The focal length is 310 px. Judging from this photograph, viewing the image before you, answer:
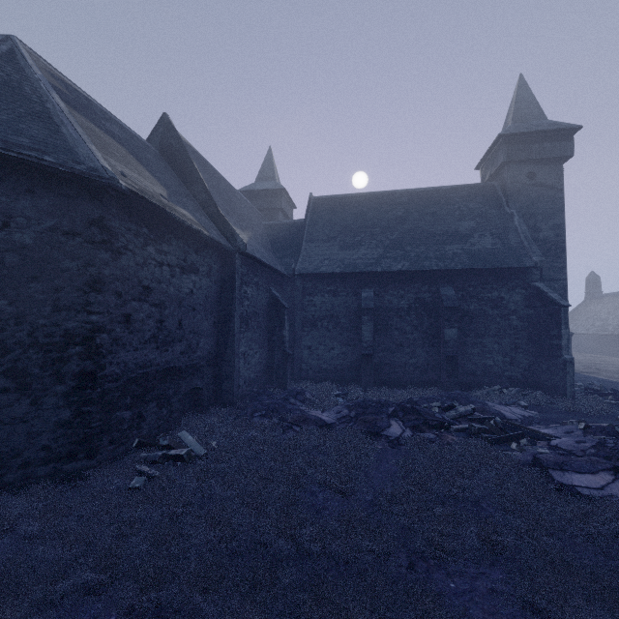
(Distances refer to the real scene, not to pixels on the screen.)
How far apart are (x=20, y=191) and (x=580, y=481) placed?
1392 cm

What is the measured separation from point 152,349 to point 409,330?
1337 cm

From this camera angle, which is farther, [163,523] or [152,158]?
[152,158]

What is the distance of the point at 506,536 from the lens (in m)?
5.54

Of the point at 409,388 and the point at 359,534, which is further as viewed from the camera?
the point at 409,388

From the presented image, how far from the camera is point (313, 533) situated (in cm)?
505

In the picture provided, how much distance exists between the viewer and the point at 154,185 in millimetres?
9977

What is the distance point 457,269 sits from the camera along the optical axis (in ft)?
55.1

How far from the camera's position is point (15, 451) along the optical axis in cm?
642

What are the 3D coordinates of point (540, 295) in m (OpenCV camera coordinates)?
(11.76, -0.72, 15.78)

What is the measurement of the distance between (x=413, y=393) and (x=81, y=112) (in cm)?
1708

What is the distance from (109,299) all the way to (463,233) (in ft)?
60.3

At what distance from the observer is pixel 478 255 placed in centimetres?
1722

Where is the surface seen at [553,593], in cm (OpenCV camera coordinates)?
(311, 361, 394)

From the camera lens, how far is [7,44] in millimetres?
8305

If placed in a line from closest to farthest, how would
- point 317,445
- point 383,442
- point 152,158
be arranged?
point 317,445, point 383,442, point 152,158

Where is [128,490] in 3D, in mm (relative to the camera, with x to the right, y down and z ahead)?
(-3774, 3774, 6441)

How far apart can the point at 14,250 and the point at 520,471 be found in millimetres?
12315

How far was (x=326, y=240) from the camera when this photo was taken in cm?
2033

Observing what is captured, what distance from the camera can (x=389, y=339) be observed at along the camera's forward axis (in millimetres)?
17812

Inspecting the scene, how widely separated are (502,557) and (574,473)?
3.86m

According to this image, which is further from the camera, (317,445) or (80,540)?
(317,445)

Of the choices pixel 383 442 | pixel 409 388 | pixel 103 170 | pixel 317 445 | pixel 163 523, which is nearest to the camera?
pixel 163 523
